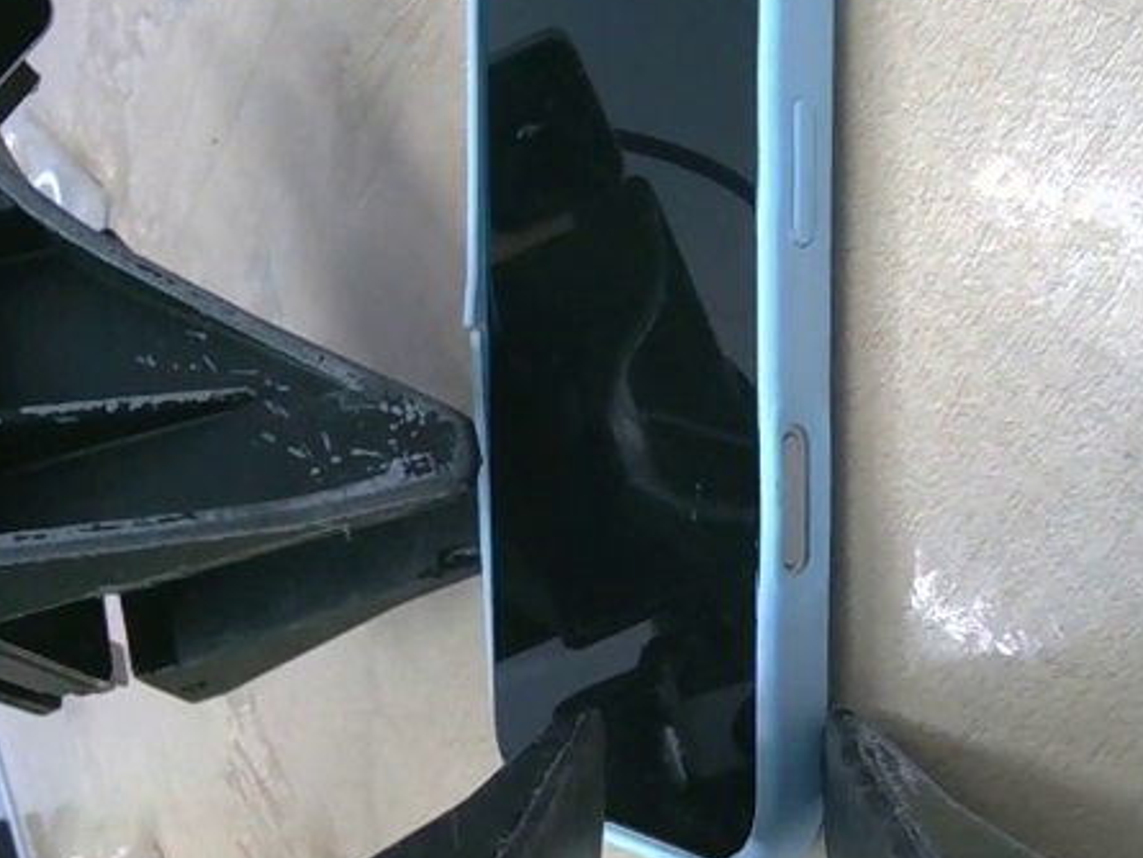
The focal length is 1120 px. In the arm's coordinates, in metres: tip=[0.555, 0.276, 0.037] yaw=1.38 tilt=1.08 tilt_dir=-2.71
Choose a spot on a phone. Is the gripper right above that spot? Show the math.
Phone: pixel (645, 65)
Spot straight below the gripper: (734, 785)
Offset right in the image ≈ -0.010 m
Offset up in the image ≈ 0.100 m
Image right, in the arm's axes = (cos(yaw), sin(yaw)) = (cos(1.38), sin(1.38)) = (0.190, 0.982)
Image up, in the arm's axes = (-sin(yaw), cos(yaw)) = (-0.982, 0.190)
Move = offset right × image right + offset up × image up = -0.010 × (0.190, 0.982) + 0.100 × (-0.982, 0.190) = (-0.100, 0.009) m
Goal = tip + move = (0.555, 0.276) + (-0.100, 0.009) = (0.455, 0.285) m
Length of the move = √((-0.100)² + 0.009²) = 0.100 m
Lined up (within 0.02 m)? 0.100 ≥ 0.02, so no
